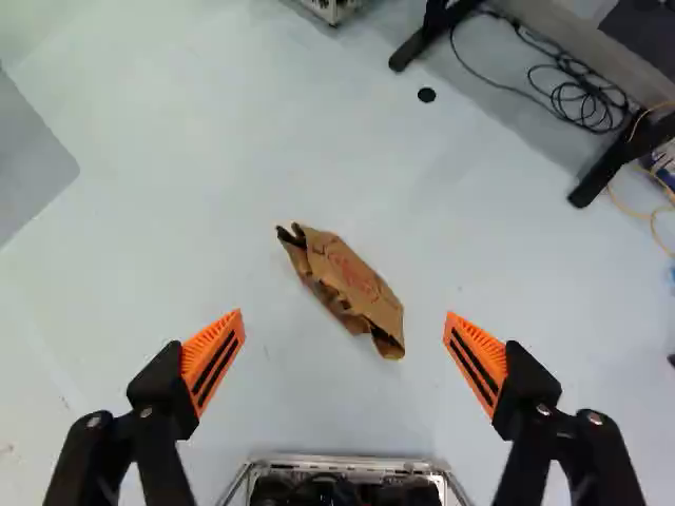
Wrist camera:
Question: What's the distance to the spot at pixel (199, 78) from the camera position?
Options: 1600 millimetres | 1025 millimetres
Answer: 1025 millimetres

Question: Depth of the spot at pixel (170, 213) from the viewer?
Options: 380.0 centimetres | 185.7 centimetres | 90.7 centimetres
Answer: 90.7 centimetres

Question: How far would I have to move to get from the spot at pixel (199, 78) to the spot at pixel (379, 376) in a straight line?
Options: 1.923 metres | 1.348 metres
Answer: 1.348 metres

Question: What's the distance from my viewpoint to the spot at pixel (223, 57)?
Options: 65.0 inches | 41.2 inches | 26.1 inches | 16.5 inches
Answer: 41.2 inches

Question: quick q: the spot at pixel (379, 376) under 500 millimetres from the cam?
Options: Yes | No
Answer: No

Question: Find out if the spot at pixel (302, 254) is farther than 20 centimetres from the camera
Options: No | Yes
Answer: Yes

